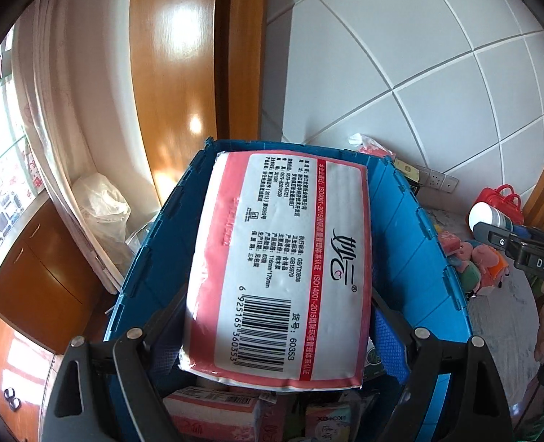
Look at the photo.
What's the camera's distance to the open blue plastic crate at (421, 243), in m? Around 0.29m
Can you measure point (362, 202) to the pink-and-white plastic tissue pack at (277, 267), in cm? Around 5cm
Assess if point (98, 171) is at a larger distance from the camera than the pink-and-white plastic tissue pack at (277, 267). Yes
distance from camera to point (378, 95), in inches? Around 24in
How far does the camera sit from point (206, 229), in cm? Around 10cm
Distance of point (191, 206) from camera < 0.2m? No
